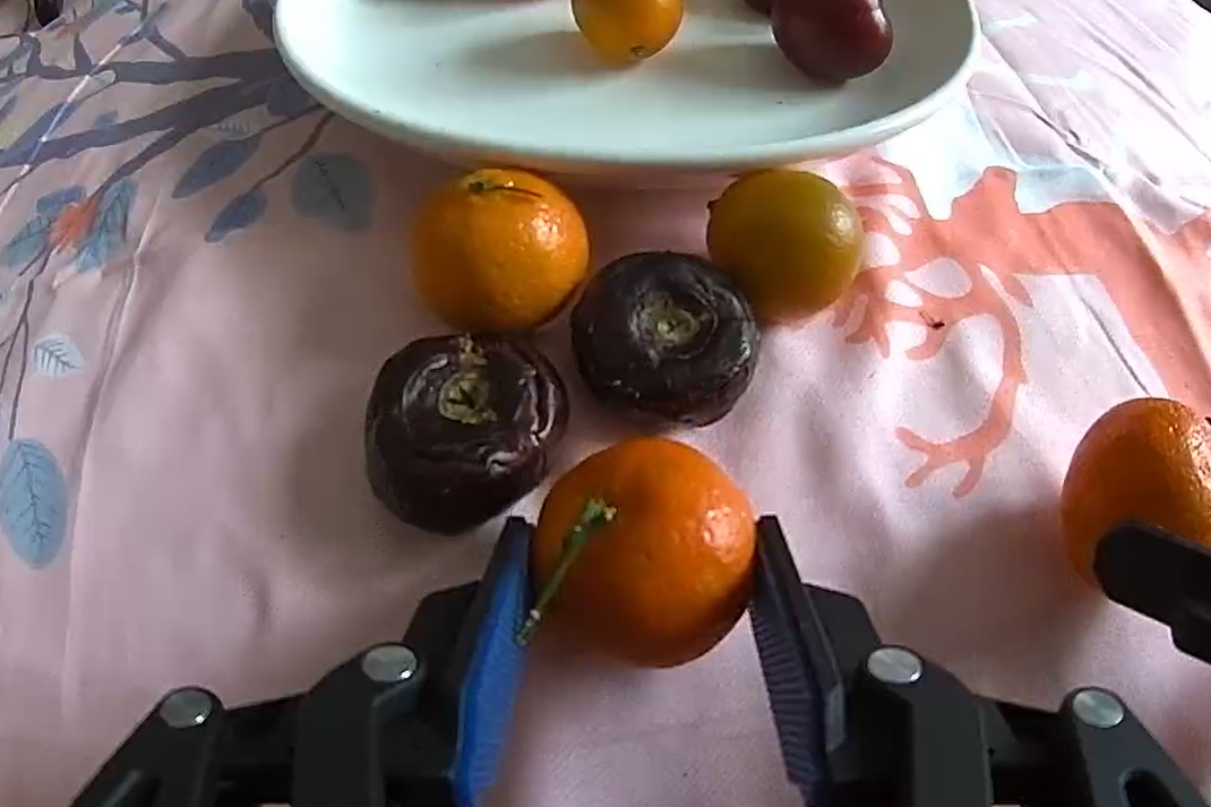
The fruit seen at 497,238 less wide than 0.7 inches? no
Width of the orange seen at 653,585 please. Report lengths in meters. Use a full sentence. To fit around the orange seen at 653,585, the fingers should spread 0.036 meters.
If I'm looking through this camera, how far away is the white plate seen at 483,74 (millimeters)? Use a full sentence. Measured from the camera, the white plate seen at 483,74 is 215 millimeters away.
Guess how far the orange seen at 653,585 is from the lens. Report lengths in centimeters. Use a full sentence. Measured from the camera, the orange seen at 653,585 is 10.3 centimeters away.
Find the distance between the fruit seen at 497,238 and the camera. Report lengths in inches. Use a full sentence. From the viewpoint of this photo, the fruit seen at 497,238 is 5.7 inches away.
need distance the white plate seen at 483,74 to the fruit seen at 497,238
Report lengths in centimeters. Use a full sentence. The real-world distance between the white plate seen at 483,74 and the fruit seen at 497,238 is approximately 10.2 centimeters.
